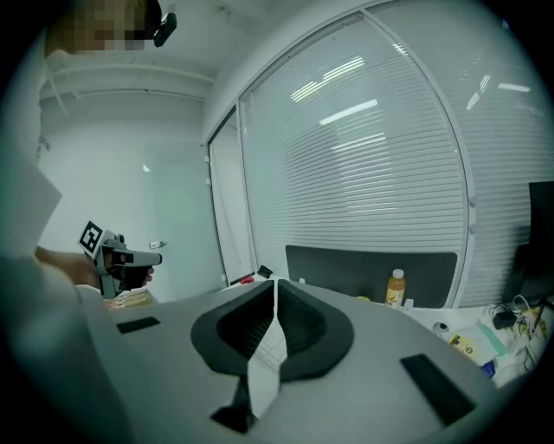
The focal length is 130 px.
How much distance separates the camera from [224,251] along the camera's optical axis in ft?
6.46

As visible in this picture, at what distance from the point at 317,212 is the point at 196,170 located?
1.78m

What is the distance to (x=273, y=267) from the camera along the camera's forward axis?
0.89 meters

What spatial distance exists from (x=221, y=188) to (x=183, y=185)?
577mm

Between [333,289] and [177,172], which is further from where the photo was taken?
[177,172]

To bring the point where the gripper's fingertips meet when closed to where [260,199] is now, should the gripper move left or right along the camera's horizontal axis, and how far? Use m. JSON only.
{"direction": "left", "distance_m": 0.114}

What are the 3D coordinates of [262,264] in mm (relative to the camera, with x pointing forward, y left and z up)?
(987, 114, -356)

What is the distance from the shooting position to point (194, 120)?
1.63 m

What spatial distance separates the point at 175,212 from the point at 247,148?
1242 millimetres

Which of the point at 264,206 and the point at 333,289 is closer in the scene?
the point at 333,289

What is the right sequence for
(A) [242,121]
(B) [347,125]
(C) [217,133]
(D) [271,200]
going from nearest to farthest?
(B) [347,125], (D) [271,200], (A) [242,121], (C) [217,133]

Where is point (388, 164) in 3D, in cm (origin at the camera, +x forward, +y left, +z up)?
(35.9, -39.2, 19.1)

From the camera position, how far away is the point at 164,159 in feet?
4.42

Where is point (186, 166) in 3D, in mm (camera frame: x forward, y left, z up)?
(1525, 1252, 713)

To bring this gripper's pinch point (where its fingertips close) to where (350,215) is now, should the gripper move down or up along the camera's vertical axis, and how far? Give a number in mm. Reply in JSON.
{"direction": "up", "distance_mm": 66}

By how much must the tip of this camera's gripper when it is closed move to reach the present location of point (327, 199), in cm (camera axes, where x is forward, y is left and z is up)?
(44.7, -23.0, 14.0)

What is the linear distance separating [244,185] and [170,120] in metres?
1.89

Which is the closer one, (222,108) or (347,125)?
(347,125)

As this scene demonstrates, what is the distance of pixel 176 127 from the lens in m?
1.46

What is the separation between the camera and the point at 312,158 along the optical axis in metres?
0.58

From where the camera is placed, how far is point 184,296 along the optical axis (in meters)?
1.38

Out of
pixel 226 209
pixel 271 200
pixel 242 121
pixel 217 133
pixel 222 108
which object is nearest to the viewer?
pixel 271 200

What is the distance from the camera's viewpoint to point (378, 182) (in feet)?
1.30

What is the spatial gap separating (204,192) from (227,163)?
2.272 feet

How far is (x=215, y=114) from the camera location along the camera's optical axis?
1264 millimetres

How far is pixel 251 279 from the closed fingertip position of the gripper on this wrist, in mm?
811

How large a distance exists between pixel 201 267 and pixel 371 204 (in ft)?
6.30
